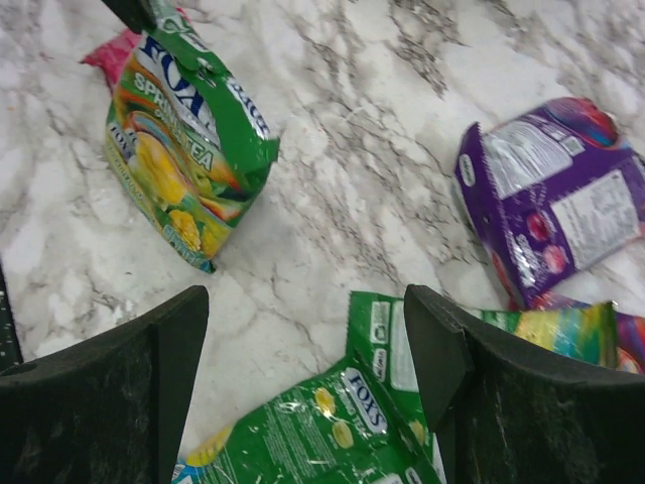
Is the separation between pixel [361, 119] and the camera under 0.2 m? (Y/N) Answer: N
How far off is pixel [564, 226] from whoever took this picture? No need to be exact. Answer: 0.26 m
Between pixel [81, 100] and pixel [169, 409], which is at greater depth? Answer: Pixel [81, 100]
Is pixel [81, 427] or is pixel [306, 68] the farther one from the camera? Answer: Pixel [306, 68]
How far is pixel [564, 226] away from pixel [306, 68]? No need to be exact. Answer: 0.24 m
